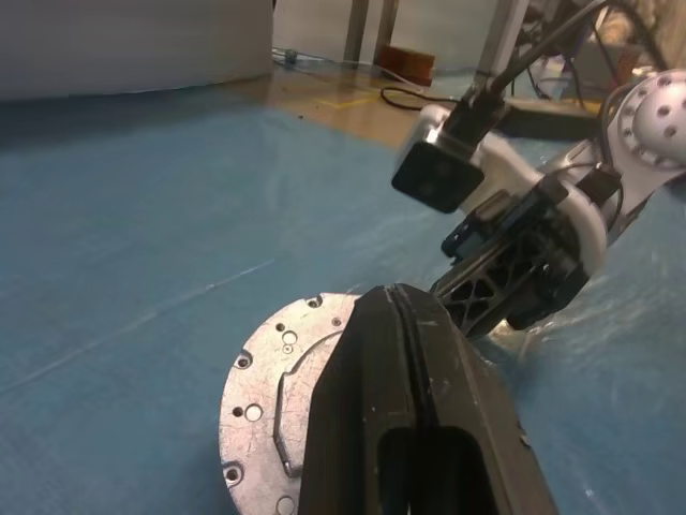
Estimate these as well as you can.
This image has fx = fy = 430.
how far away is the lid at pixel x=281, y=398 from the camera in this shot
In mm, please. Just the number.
134
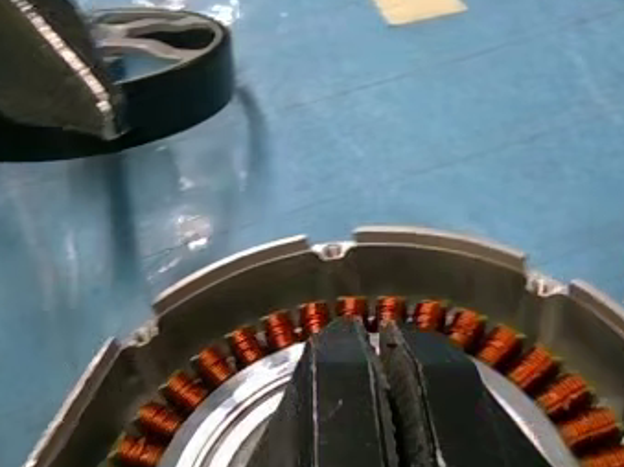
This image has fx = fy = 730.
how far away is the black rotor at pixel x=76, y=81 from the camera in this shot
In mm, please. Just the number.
115
